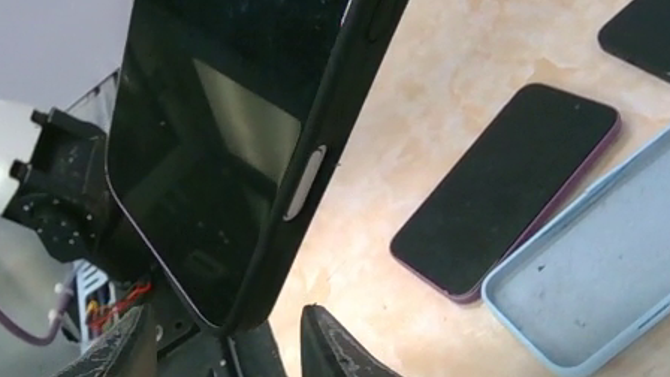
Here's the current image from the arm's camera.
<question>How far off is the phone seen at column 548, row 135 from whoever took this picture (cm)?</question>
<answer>39 cm</answer>
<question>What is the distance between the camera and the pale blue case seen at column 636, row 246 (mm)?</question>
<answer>335 mm</answer>
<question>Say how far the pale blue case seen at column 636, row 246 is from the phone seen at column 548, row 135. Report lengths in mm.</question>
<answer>90 mm</answer>
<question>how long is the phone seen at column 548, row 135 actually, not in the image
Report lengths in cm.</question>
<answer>15 cm</answer>
